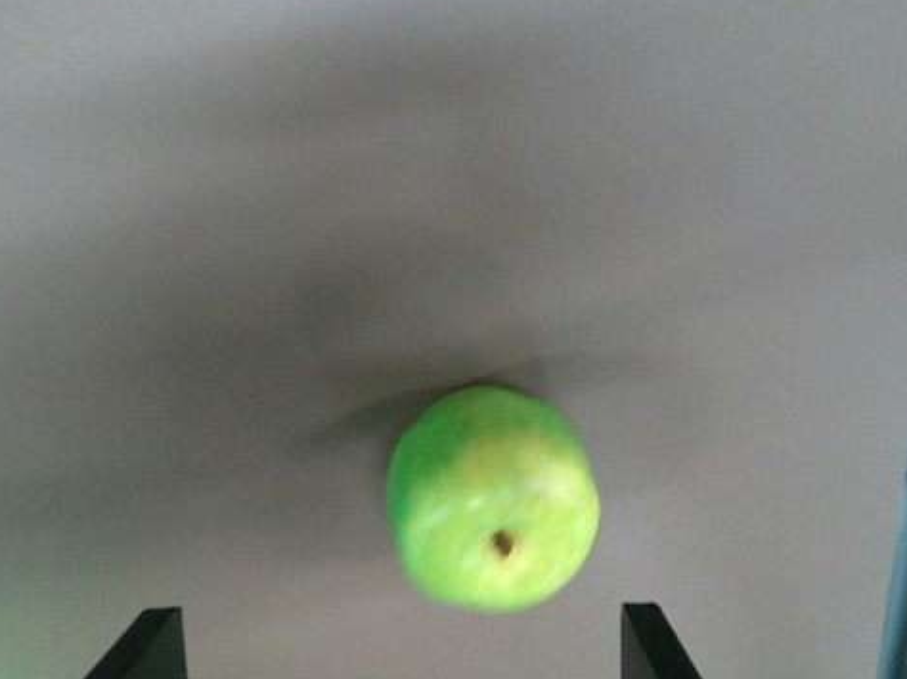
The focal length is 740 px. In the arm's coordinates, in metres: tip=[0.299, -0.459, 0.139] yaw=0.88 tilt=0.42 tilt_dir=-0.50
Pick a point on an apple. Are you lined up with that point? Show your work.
Apple: at (492, 488)
Going straight down, the gripper lands at: (387, 317)
Error right in the picture ≈ 0.033 m
Error up in the picture ≈ -0.036 m
Picture right, in the arm's axes = (cos(yaw), sin(yaw)) = (cos(0.88), sin(0.88)) = (0.637, 0.771)
Picture up, in the arm's axes = (-sin(yaw), cos(yaw)) = (-0.771, 0.637)
Move = error right · picture right + error up · picture up = 0.033 · (0.637, 0.771) + (-0.036) · (-0.771, 0.637) = (0.049, 0.003) m
Goal = tip + move = (0.299, -0.459) + (0.049, 0.003) = (0.348, -0.456) m
Length of the move = √(0.049² + 0.003²) = 0.049 m
Lined up (within 0.02 m)? 0.049 ≥ 0.02, so no
